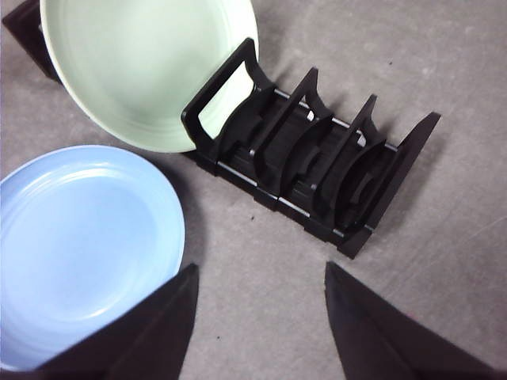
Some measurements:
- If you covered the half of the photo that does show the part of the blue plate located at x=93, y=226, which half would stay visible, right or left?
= right
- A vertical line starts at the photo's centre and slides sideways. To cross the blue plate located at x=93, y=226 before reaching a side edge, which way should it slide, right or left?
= left
